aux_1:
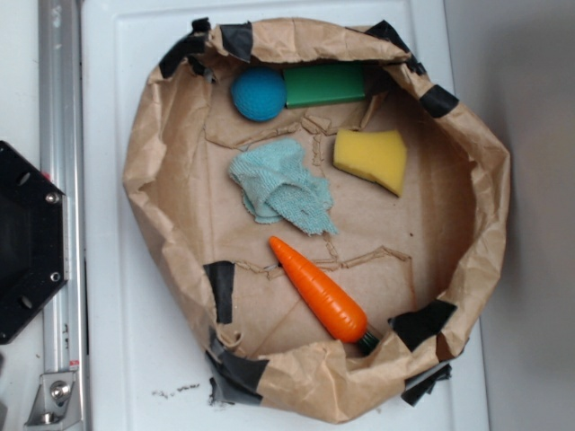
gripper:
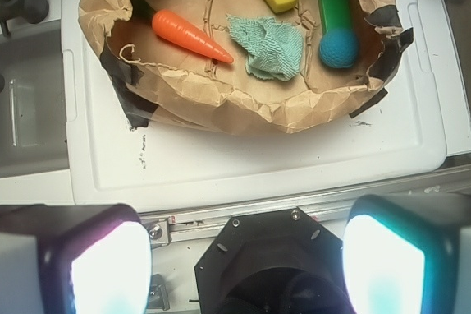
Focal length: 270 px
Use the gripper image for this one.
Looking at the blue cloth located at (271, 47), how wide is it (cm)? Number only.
6.3
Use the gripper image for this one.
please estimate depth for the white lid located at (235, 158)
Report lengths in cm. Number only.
29.2
